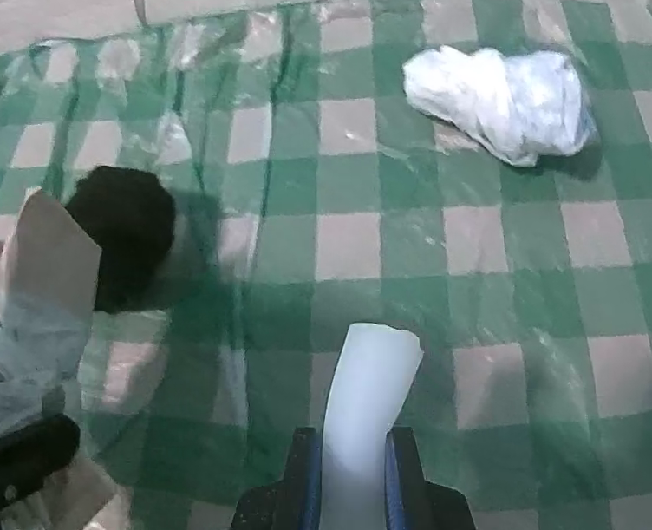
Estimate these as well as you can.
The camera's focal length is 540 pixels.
Q1. So how far away from us is the surface at (577, 99) in this picture, in inches? Use a full sentence.
A1. The surface at (577, 99) sits 8.2 inches from the camera.

Q2. So how far away from us is the surface at (482, 249) in this picture, in inches? Use a full sentence.
A2. The surface at (482, 249) sits 9.3 inches from the camera.

Q3. So how far away from us is the surface at (554, 285) in this picture, in inches? Use a full sentence.
A3. The surface at (554, 285) sits 8.7 inches from the camera.

